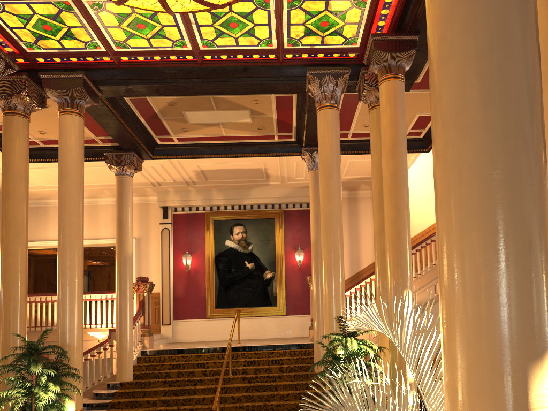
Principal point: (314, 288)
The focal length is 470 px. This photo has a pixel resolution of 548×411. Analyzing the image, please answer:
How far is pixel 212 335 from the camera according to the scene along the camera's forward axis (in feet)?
48.7

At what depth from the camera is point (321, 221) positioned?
7133 mm

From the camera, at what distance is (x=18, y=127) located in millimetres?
6981

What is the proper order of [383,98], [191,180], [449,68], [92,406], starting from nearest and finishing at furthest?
[449,68] < [383,98] < [92,406] < [191,180]

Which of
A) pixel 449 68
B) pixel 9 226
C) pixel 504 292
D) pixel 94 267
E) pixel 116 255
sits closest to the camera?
pixel 504 292

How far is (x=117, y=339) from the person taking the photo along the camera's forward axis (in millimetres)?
9933

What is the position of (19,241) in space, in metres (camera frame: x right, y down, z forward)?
(-4.32, -0.70, 6.89)

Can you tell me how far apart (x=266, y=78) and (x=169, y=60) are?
151cm

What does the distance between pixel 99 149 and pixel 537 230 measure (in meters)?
11.1

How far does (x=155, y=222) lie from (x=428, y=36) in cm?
1480

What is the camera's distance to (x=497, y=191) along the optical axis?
1378 mm

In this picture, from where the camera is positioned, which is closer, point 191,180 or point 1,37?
point 1,37

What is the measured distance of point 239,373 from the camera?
10203 mm

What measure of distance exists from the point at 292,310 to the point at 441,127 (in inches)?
536

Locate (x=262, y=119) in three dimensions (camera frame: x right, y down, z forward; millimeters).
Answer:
(-1030, -3440, 9484)

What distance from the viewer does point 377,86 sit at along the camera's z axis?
7.08 metres

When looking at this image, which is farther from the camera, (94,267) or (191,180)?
(94,267)

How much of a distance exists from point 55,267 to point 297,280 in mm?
9324

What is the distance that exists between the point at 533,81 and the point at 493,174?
33 centimetres

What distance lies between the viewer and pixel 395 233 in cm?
624

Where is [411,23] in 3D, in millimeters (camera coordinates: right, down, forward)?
(1292, -3534, 6202)

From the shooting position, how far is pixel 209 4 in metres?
5.40

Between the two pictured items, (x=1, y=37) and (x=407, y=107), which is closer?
(x=1, y=37)
